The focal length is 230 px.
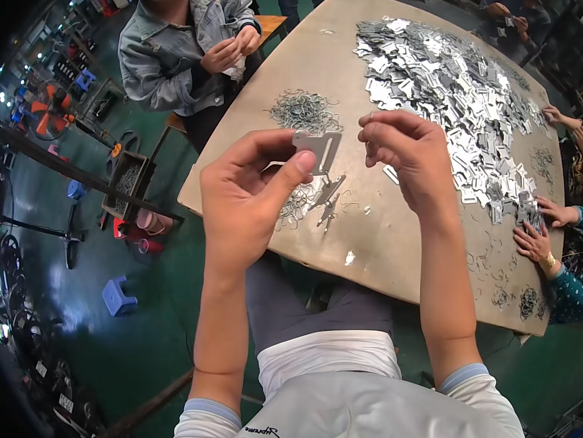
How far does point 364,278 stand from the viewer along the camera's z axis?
448mm

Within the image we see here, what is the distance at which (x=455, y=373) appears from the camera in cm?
19.3

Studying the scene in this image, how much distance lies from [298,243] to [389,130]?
32.8 cm

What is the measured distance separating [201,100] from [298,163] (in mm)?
587

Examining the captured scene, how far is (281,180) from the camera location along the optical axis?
0.184 m

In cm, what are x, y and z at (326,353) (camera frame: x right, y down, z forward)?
(6.3, 27.0, 40.1)

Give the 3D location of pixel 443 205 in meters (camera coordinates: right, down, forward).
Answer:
(0.150, -0.013, 0.193)

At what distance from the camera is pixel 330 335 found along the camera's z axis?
0.452 metres

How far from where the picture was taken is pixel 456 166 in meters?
0.455

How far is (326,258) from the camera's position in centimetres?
46.6

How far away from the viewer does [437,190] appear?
188 millimetres

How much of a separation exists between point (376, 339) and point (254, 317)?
300 mm

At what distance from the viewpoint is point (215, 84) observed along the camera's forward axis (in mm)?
580

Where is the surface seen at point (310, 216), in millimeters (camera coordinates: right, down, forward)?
(39, -4, 484)

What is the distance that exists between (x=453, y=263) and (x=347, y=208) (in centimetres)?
28.2

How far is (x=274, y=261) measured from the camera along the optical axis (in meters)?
0.723
